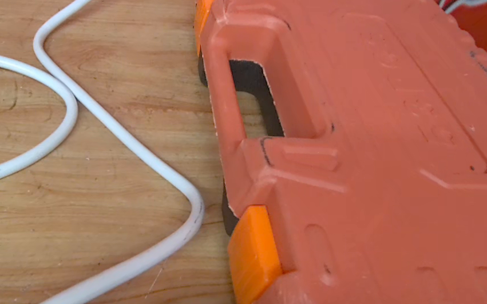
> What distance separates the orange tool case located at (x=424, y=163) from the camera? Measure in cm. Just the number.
20
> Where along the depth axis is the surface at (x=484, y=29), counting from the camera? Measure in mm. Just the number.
350
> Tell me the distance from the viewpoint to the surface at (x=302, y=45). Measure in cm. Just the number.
24
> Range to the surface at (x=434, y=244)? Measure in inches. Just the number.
7
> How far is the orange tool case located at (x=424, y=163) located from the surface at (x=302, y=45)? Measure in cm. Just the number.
9
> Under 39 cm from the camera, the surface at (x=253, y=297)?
Yes.
